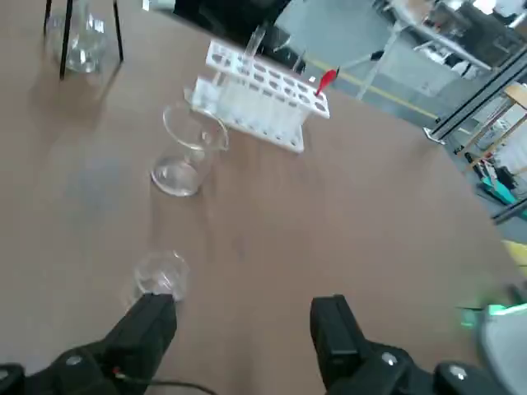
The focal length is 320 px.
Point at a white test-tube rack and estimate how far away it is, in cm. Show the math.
Pixel: (262, 102)
Edges: (247, 132), (274, 67)
Span in pixels = sqrt((274 - 247)^2 + (132 - 67)^2) = 70 px
Actual span: about 11.8 cm
Depth = focal length * actual span / span in pixels = 320 * 11.8 / 70 = 53.9 cm
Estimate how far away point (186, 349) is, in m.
0.319
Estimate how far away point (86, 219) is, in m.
0.351
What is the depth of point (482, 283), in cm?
62.3
